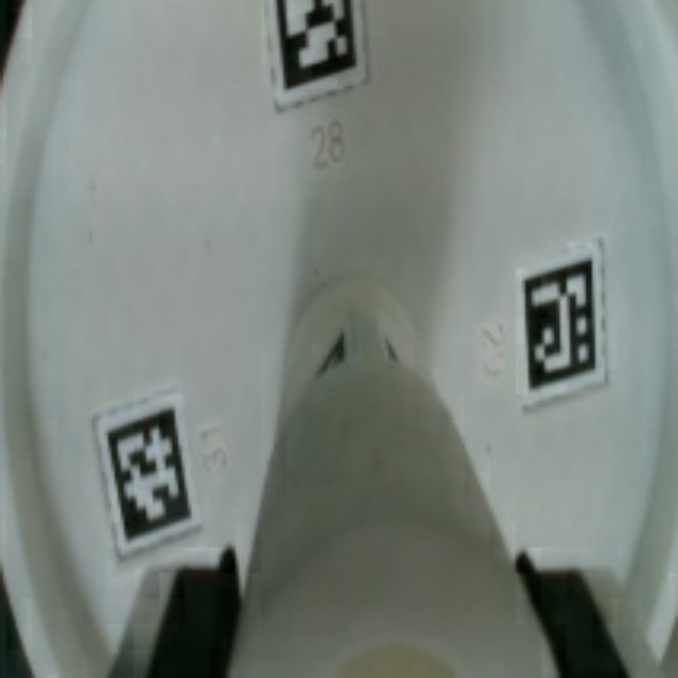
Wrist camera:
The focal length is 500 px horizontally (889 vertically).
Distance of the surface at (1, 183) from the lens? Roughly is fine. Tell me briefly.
Close to 131 mm.
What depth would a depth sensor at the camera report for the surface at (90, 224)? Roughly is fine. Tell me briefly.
The depth is 143 mm.
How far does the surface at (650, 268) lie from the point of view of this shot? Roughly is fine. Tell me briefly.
I'd estimate 149 mm.
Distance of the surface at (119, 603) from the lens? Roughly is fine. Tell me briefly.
It's about 158 mm away.
